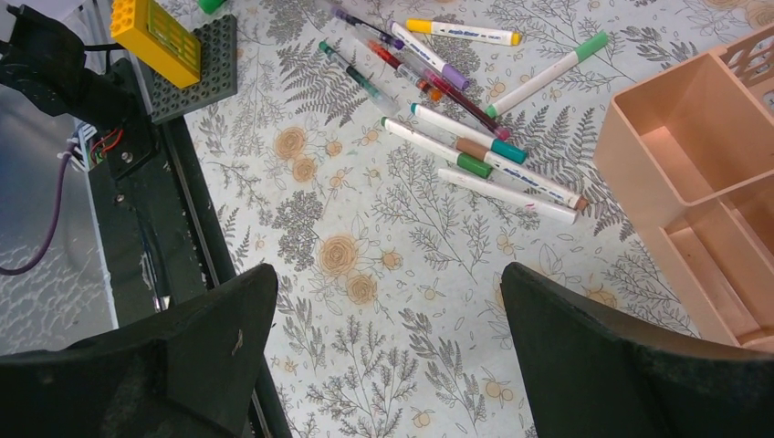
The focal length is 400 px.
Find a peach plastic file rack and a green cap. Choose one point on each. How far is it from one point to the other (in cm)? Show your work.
Peach plastic file rack: at (684, 155), depth ~ 30.6 cm
Green cap: at (468, 163), depth ~ 35.5 cm
Offset in the image plane ~ 16.0 cm
Depth offset = 35.5 - 30.6 = 4.9 cm
Total distance = sqrt(offset in the image plane**2 + depth offset**2) = sqrt(16.0**2 + 4.9**2) = 16.7 cm
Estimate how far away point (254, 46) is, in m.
0.505
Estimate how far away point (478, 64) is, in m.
0.392
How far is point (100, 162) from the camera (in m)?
0.532
